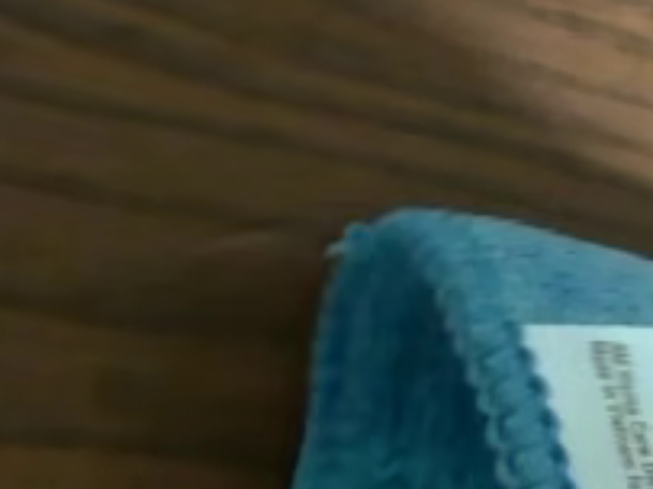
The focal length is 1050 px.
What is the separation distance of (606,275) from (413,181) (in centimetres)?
2.6

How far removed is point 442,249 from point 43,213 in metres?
0.038

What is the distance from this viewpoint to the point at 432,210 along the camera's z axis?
12.7 centimetres

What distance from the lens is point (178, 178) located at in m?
0.115

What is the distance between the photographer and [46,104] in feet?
0.363

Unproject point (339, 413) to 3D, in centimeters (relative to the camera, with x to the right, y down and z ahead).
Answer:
(0.2, 1.9, 11.6)

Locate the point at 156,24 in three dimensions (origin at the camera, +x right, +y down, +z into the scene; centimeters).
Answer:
(-1.6, -2.2, 11.6)

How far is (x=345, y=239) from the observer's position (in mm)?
122

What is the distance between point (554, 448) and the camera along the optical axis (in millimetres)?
88

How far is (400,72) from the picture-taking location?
12.8cm

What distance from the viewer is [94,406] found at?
0.360 ft

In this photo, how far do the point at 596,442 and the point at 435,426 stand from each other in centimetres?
2.2

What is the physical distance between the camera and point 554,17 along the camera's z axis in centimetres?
13.9

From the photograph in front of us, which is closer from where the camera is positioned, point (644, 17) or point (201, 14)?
point (201, 14)

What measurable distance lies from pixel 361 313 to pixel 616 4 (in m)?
0.061

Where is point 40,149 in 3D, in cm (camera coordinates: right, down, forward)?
(-2.6, -0.9, 11.0)

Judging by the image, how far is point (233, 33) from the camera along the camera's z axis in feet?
0.393

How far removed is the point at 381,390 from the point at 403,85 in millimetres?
37
